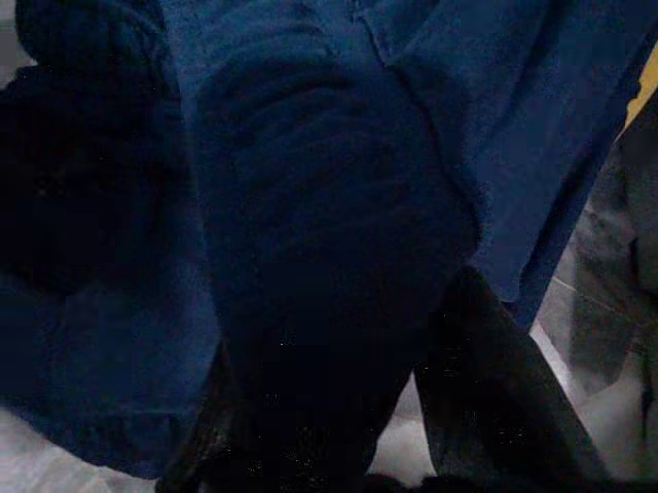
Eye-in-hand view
> Give me the range from the camera to the surface at (x=217, y=167).
Close to 0.069 metres.
> What's the depth of the surface at (x=441, y=306) in this frame?
The surface at (x=441, y=306) sits about 0.067 metres away.
> Depth estimate for the surface at (x=569, y=319), please.
About 0.869 metres from the camera.
> What distance separates the surface at (x=409, y=350) from the camera?
0.065 metres.
> How far from the camera would you say the surface at (x=502, y=363) is?
Somewhere near 0.060 metres.
